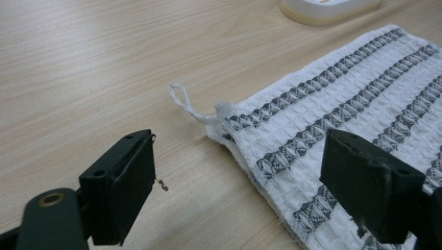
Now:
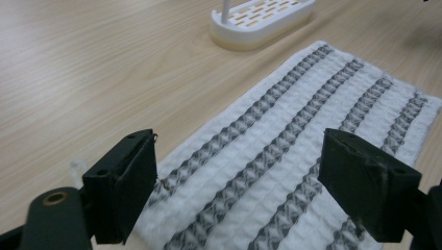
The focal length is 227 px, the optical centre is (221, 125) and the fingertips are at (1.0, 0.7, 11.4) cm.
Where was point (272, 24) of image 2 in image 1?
[346, 2]
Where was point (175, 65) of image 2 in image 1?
[249, 28]
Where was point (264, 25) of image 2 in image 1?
[337, 2]
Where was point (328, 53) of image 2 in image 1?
[401, 36]
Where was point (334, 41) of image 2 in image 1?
[407, 27]
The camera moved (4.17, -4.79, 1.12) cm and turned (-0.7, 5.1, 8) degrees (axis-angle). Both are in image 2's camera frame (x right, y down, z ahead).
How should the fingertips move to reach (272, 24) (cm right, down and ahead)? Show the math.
In image 1: (346, 2)
Lens distortion: small
Without the rotation = (346, 2) rotated by (0.7, -5.1, -8) degrees = (304, -11)
Shift in y = -11 - 24 = -35 px
Pixels from centre = -11 - 125 = -136 px
Depth = (focal length * move down - pixels from centre * move ahead) / shift = (227 * (-4.79) - (-136) * 1.12) / (-35) = (-1087.33 - (-152.32)) / (-35) = -935.01 / (-35) = 26.7 cm
Right of the camera = (x - centre x) * depth / focal length = (272 - 221) * 26.7 / 227 = 6.0 cm
Down from the camera = (y - centre y) * depth / focal length = (24 - 125) * 26.7 / 227 = -11.9 cm
From the fingertips = (right, down, depth) - fingertips = (6.0, -11.9, 26.7) - (1.0, 0.7, 11.4) = (5.0, -12.6, 15.3) cm
Between the fingers? no
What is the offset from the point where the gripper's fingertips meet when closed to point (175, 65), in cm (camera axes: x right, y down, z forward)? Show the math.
In image 1: (249, 28)
Lens distortion: small
Without the rotation = (249, 28) rotated by (0.7, -5.1, -8) degrees = (215, 24)
Shift in y = 24 - 65 = -41 px
Pixels from centre = 24 - 125 = -101 px
Depth = (focal length * move down - pixels from centre * move ahead) / shift = (227 * (-4.79) - (-101) * 1.12) / (-41) = (-1087.33 - (-113.12)) / (-41) = -974.21 / (-41) = 23.8 cm
Right of the camera = (x - centre x) * depth / focal length = (175 - 221) * 23.8 / 227 = -4.8 cm
Down from the camera = (y - centre y) * depth / focal length = (65 - 125) * 23.8 / 227 = -6.3 cm
From the fingertips = (right, down, depth) - fingertips = (-4.8, -6.3, 23.8) - (1.0, 0.7, 11.4) = (-5.8, -7.0, 12.4) cm
Between the fingers? no
